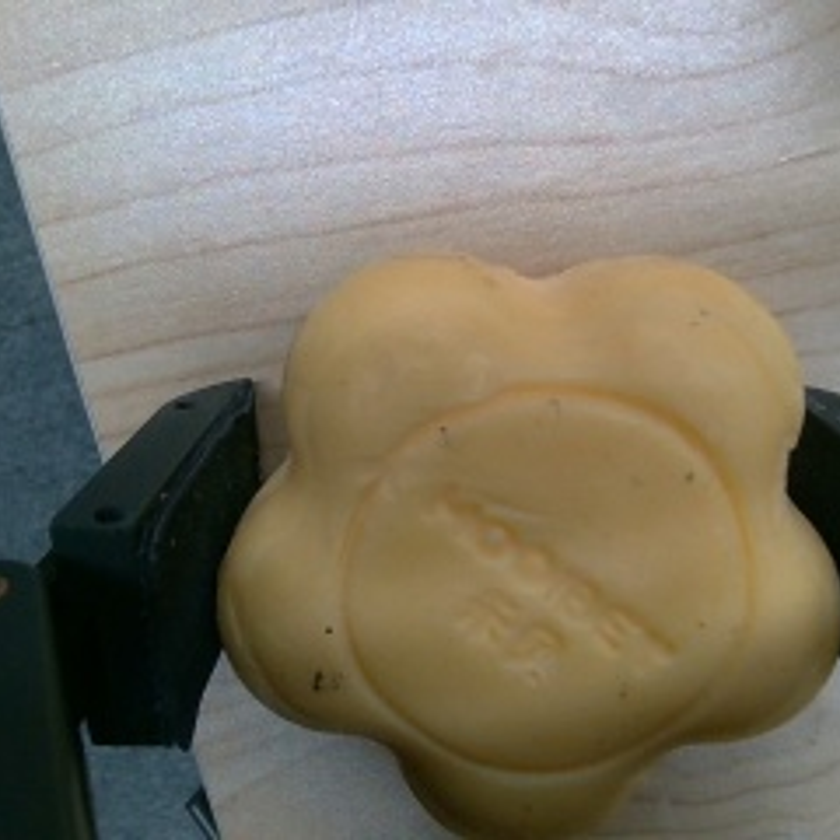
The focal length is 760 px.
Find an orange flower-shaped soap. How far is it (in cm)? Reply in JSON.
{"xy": [530, 596], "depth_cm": 6.2}
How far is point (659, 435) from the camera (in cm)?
6.0
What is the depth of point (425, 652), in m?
0.06
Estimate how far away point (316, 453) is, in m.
0.06
